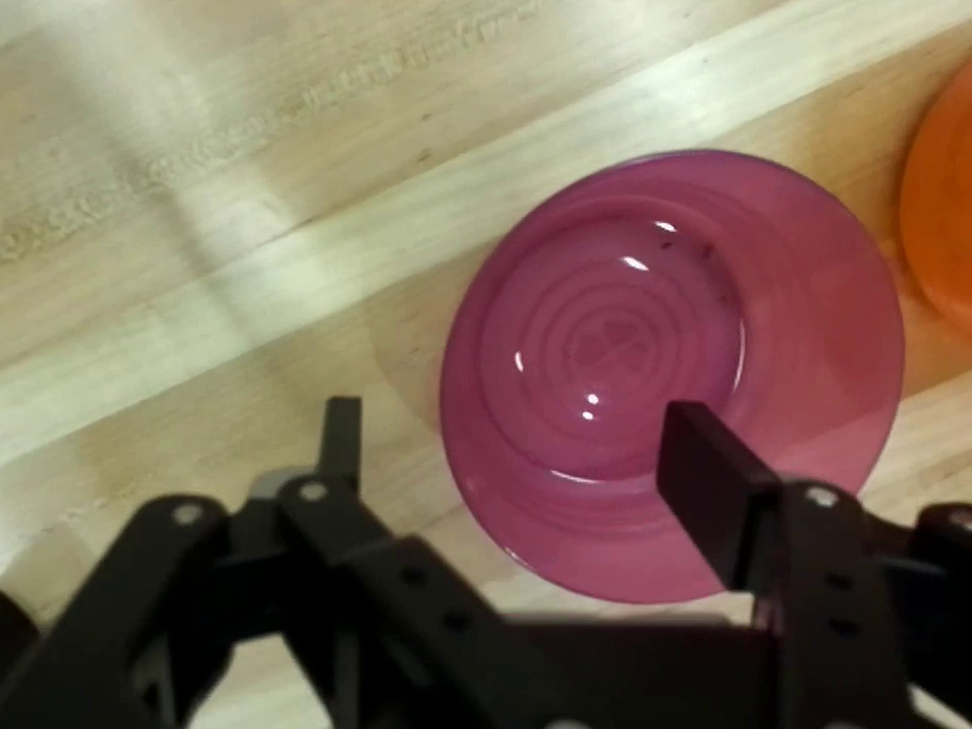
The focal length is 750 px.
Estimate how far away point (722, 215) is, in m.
0.218
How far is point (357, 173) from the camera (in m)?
0.221
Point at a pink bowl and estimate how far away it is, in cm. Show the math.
Pixel: (617, 327)
Opposite edges: (471, 514), (863, 228)
Span in the image = √((863 - 471)² + (514 - 228)²) = 485 px
True span ≈ 14.3 cm
Depth = focal length · true span / span in the image = 750 · 14.3 / 485 = 22.1 cm
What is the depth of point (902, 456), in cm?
25.3
